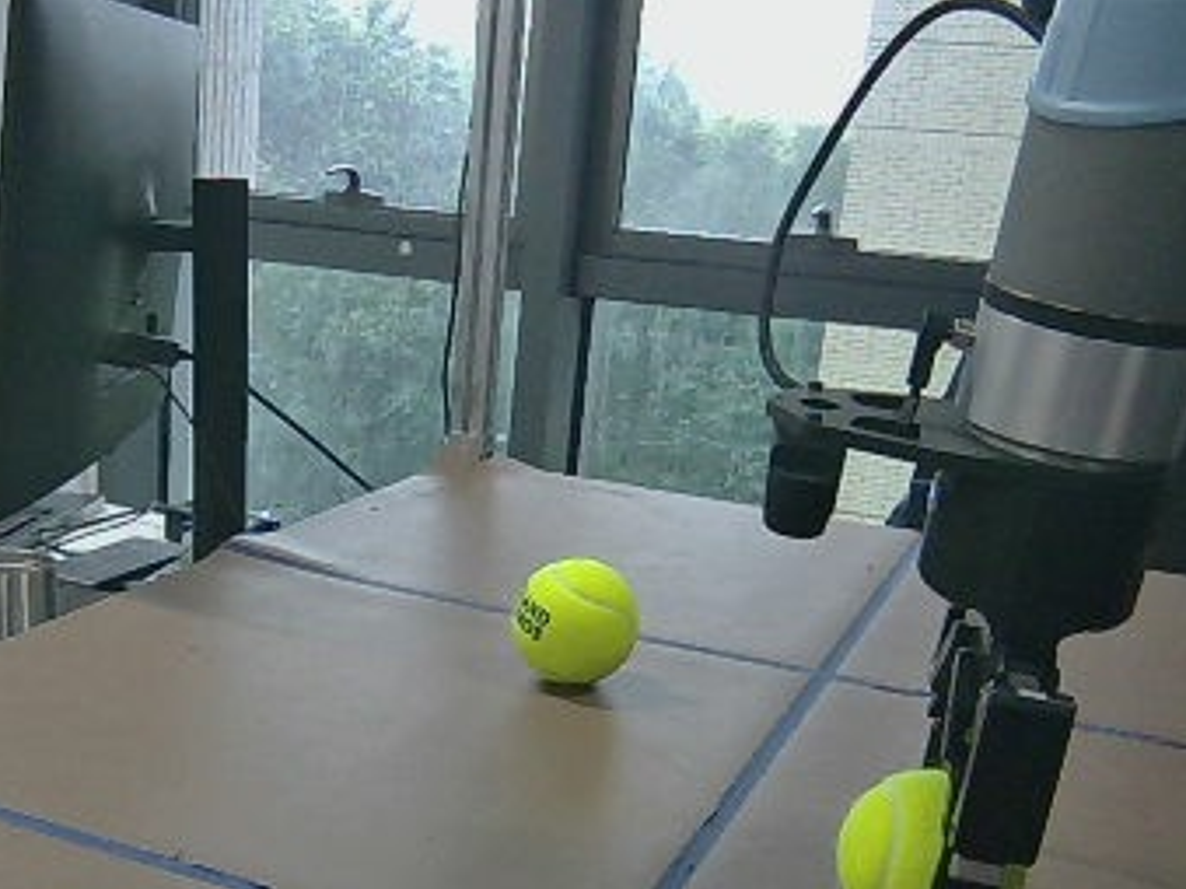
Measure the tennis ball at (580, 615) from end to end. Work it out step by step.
True size ≈ 6.7 cm
Edge pixels: (531, 665), (620, 575)
Apparent size = √((620 − 531)² + (665 − 575)²) = 127 px
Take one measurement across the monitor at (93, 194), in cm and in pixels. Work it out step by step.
True size ≈ 31.6 cm
Edge pixels: (74, 476), (107, 1)
Apparent size = √((107 − 74)² + (476 − 1)²) = 476 px
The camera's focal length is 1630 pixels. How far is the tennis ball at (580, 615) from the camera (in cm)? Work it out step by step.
Distance from the camera = focal length × true size / apparent size = 1630 × 6.7 / 127 = 86.0 cm
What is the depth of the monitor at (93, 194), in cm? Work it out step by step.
Distance from the camera = focal length × true size / apparent size = 1630 × 31.6 / 476 = 108.2 cm
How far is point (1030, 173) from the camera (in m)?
0.52
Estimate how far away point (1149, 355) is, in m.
0.51
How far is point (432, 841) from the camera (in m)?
0.68
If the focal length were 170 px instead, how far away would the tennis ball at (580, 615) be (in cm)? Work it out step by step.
Distance from the camera = focal length × true size / apparent size = 170 × 6.7 / 127 = 9.0 cm
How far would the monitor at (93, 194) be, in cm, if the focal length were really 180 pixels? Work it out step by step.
Distance from the camera = focal length × true size / apparent size = 180 × 31.6 / 476 = 11.9 cm
